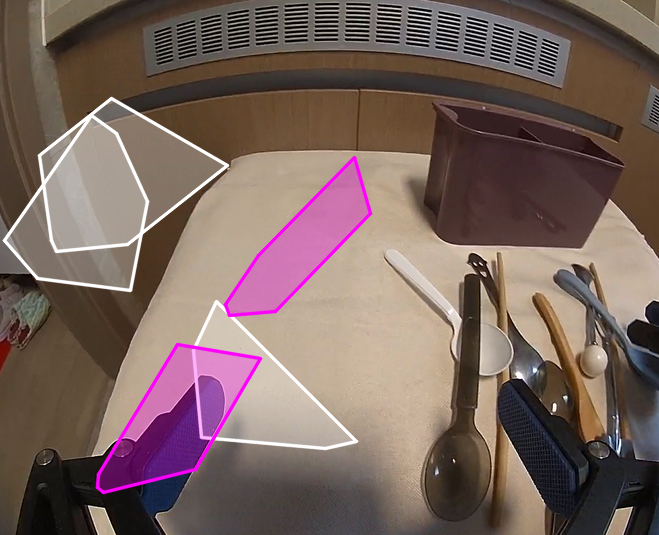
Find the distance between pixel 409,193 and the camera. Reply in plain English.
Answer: The z-distance from the camera to pixel 409,193 is 32.8 cm.
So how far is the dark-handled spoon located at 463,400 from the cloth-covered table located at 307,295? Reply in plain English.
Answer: Measured point to point, the dark-handled spoon located at 463,400 and the cloth-covered table located at 307,295 are 12.3 cm apart.
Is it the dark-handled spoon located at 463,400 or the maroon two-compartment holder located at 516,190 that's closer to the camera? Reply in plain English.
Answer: For the dark-handled spoon located at 463,400 versus the maroon two-compartment holder located at 516,190, closer to the camera is the dark-handled spoon.
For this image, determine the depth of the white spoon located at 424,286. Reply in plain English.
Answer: The range from the camera to the white spoon located at 424,286 is 22.4 cm.
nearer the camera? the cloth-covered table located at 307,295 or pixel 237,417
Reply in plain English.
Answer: Measured from the camera, the closer of the cloth-covered table located at 307,295 and pixel 237,417 is pixel 237,417.
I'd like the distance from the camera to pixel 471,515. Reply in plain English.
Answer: In this image, the depth of pixel 471,515 is roughly 11.0 cm.
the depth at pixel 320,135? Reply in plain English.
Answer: The camera depth at pixel 320,135 is 41.6 cm.
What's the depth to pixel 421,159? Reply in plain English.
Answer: Relative to the camera, pixel 421,159 sits at a depth of 40.1 cm.
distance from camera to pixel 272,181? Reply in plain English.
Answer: The distance from the camera to pixel 272,181 is 35.4 cm.
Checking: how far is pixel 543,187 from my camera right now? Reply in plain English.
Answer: The z-distance from the camera to pixel 543,187 is 21.9 cm.
